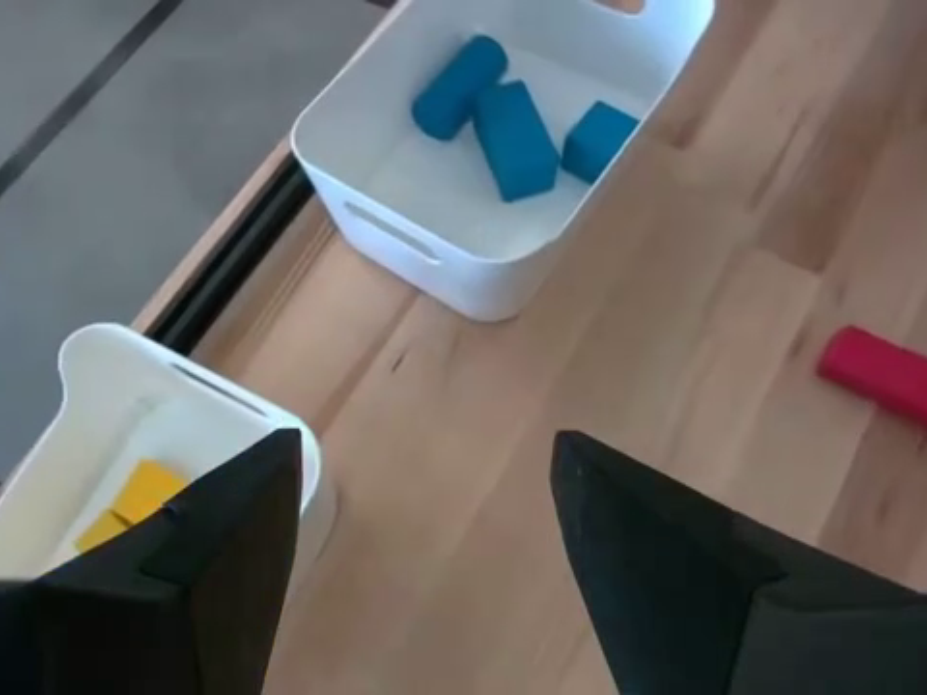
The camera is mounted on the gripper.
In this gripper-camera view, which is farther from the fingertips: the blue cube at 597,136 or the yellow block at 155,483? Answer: the blue cube
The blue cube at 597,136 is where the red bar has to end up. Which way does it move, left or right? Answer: left
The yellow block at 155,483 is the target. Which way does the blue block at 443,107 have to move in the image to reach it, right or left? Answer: left
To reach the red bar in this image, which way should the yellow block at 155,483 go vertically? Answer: up
